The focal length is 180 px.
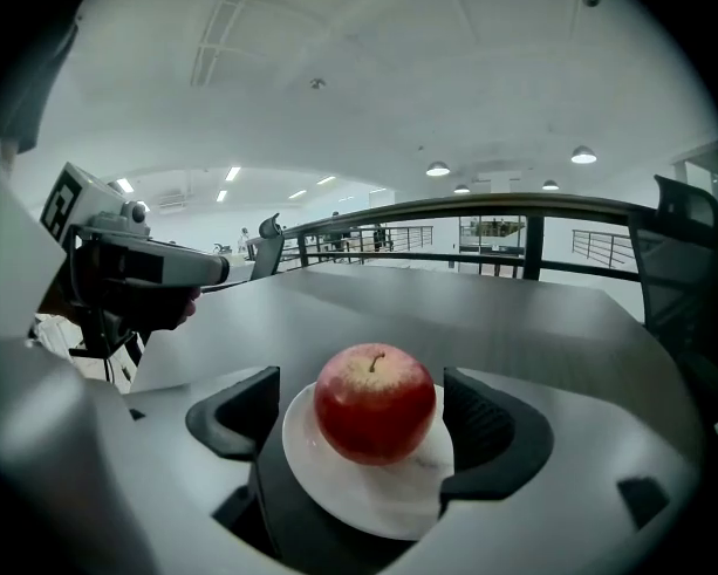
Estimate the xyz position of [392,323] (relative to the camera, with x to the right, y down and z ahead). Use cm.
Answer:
(6.0, 6.4, 30.5)

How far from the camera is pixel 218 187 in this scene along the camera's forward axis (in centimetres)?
449.5

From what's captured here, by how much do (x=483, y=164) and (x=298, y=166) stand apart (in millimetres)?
5189

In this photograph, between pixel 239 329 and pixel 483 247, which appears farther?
pixel 483 247

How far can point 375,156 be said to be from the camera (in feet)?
11.834

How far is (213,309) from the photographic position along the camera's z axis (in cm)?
41.6

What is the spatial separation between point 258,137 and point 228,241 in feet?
16.716

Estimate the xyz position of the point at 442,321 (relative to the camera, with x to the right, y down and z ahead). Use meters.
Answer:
(0.146, 0.060, 0.292)

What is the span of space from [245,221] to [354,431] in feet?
26.092

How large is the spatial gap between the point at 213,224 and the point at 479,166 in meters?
9.220

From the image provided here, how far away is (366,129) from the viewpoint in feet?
10.024

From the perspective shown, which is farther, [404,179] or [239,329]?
[404,179]

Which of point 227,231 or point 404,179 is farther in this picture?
point 227,231

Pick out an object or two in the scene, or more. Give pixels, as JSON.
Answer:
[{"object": "small white plate", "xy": [377, 514]}]

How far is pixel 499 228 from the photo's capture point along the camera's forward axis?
553.9 cm

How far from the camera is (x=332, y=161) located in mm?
3054

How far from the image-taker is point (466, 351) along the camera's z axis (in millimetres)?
209

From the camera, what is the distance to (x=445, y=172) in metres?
3.185
